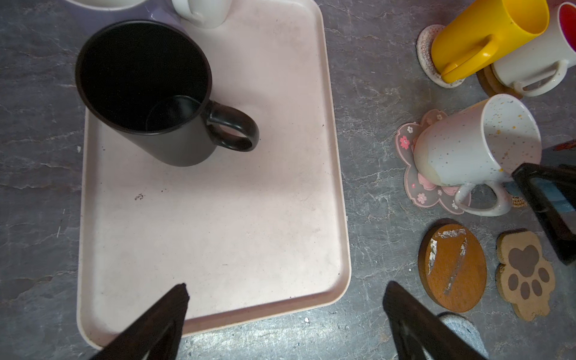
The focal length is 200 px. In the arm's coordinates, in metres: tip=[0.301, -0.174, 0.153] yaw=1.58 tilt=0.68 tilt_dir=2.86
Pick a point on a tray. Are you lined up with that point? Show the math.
Tray: at (232, 225)
Where the gripper would land if lowered straight down: (254, 250)
Error right in the image ≈ -0.025 m
Error up in the image ≈ 0.025 m
Image right, in the arm's axes = (cos(yaw), sin(yaw)) = (cos(1.58), sin(1.58)) = (-0.009, 1.000)
Image up, in the arm's axes = (-sin(yaw), cos(yaw)) = (-1.000, -0.009)
Move = error right * image right + error up * image up = -0.025 * (-0.009, 1.000) + 0.025 * (-1.000, -0.009) = (-0.025, -0.025) m
Goal = tip + move = (0.301, -0.174) + (-0.025, -0.025) = (0.276, -0.199) m
Length of the move = sqrt((-0.025)^2 + (-0.025)^2) = 0.035 m
Lined up (within 0.02 m)? 0.035 >= 0.02, so no
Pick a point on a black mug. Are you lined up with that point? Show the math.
Black mug: at (142, 68)
Where the gripper would land if lowered straight down: (254, 250)
Error right in the image ≈ -0.106 m
Error up in the image ≈ 0.153 m
Image right, in the arm's axes = (cos(yaw), sin(yaw)) = (cos(1.58), sin(1.58)) = (-0.009, 1.000)
Image up, in the arm's axes = (-sin(yaw), cos(yaw)) = (-1.000, -0.009)
Move = error right * image right + error up * image up = -0.106 * (-0.009, 1.000) + 0.153 * (-1.000, -0.009) = (-0.152, -0.107) m
Goal = tip + move = (0.301, -0.174) + (-0.152, -0.107) = (0.149, -0.281) m
Length of the move = sqrt((-0.152)^2 + (-0.107)^2) = 0.186 m
Lined up (within 0.02 m)? 0.186 >= 0.02, so no
